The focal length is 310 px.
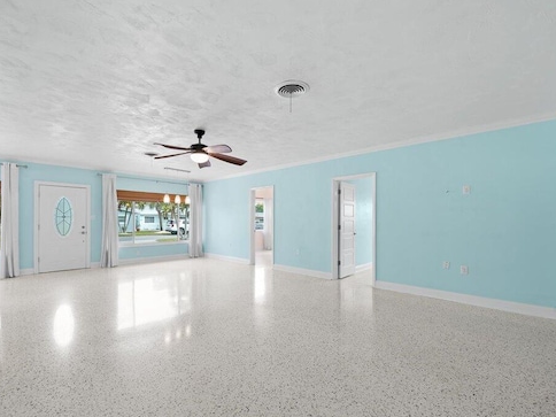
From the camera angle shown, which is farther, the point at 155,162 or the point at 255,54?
the point at 155,162

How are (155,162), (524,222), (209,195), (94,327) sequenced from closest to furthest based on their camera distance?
1. (94,327)
2. (524,222)
3. (155,162)
4. (209,195)

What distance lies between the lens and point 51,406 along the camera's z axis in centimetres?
191

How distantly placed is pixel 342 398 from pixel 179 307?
2.78 meters

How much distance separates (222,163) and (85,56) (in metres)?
4.58

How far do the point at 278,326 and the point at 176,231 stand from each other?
7.03 m

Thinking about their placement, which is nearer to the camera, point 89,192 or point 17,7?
point 17,7

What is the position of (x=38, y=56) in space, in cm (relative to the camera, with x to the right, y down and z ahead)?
(-196, -123, 252)

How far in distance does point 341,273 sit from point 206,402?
4.71 metres

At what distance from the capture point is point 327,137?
4.99 m

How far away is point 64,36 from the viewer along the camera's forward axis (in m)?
2.26

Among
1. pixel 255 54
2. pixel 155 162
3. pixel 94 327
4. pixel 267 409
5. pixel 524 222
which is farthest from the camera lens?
pixel 155 162

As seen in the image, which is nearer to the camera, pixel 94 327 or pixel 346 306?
pixel 94 327

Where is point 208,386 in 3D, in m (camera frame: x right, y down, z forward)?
(-0.51, 1.29, 2.19)

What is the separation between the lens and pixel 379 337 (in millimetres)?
3204

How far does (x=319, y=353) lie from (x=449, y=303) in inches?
105

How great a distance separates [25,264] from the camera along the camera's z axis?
647cm

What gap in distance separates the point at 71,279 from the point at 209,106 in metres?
4.82

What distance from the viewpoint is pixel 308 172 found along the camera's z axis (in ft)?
22.3

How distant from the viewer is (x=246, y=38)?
7.63 feet

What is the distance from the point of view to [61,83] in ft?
9.80

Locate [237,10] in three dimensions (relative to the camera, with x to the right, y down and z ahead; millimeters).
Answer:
(-265, -1254, 2042)

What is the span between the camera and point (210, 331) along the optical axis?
10.8 feet
